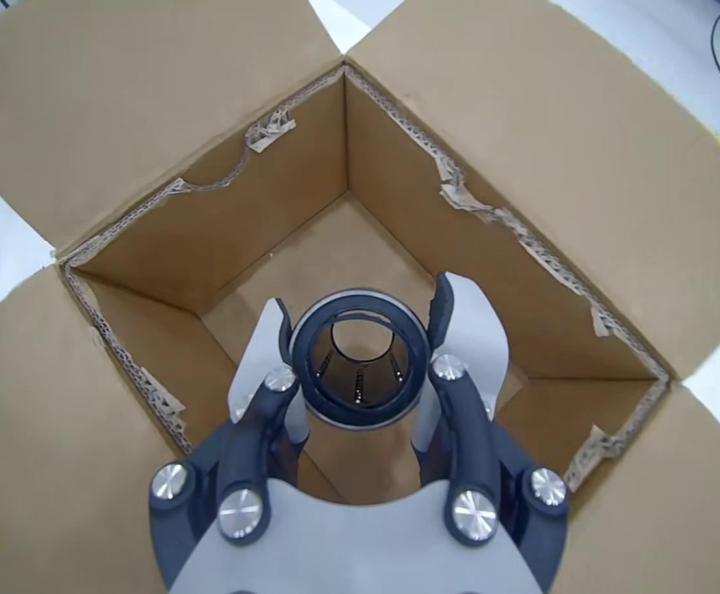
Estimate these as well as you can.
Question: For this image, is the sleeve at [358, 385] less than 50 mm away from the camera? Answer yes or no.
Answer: no

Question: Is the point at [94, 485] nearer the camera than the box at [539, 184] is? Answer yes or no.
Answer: yes

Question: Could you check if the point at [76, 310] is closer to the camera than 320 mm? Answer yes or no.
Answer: yes

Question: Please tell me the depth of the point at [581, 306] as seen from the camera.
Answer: 183 mm or so.

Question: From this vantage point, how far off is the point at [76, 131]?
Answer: About 167 mm.

